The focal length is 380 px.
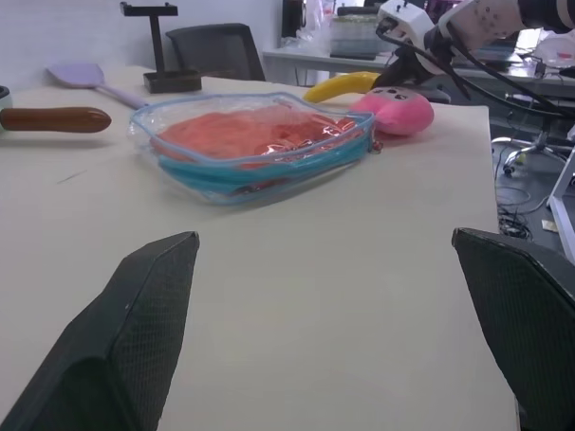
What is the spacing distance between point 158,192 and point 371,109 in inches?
10.78

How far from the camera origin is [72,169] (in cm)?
39.5

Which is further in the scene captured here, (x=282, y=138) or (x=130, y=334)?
(x=282, y=138)

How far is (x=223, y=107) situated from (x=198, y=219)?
197 millimetres

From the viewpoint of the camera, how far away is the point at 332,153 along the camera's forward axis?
0.362 m

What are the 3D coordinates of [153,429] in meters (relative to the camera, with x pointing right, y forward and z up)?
(-0.025, 0.067, -0.039)

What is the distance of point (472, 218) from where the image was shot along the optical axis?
0.326 metres

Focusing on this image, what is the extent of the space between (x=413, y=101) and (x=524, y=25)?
0.139m

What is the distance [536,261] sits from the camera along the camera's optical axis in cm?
7.1

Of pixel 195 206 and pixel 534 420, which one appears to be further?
pixel 195 206

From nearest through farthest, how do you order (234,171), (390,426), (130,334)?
(130,334), (390,426), (234,171)

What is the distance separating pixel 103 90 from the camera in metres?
0.732

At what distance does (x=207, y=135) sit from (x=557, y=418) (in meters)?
0.370

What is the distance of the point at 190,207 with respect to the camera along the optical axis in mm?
327

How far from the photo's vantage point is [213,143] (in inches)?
14.88

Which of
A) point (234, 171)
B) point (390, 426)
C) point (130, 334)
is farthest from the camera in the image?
point (234, 171)

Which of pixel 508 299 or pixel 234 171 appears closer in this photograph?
pixel 508 299

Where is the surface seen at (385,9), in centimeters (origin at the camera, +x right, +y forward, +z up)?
(13.1, 49.8, 27.6)

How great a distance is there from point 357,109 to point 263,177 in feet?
0.707

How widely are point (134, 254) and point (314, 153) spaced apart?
0.922 ft

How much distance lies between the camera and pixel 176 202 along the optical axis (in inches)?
13.24

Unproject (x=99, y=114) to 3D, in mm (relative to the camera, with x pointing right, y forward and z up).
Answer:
(-233, 457, 126)

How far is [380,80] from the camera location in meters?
0.533
